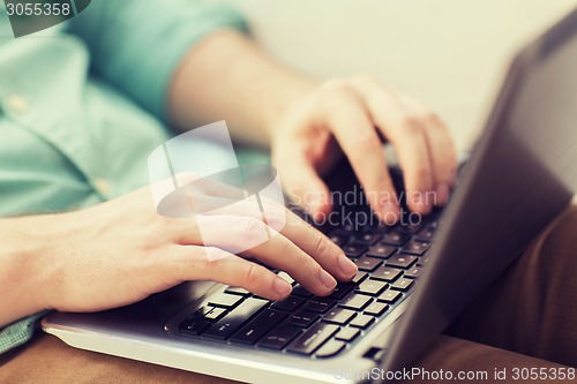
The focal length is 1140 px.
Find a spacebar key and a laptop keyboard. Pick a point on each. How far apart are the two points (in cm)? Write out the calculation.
Spacebar key: pixel (233, 320), depth: about 78.1 cm
Laptop keyboard: pixel (331, 311), depth: about 77.7 cm
Difference across the image: about 6.7 cm
Depth difference = 78.1 - 77.7 = 0.4 cm
Total distance = sqrt(difference across the image^2 + depth difference^2) = sqrt(6.7^2 + 0.4^2) = 6.7 cm
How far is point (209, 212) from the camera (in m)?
0.83
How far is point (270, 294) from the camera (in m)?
0.78
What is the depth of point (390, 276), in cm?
82.4
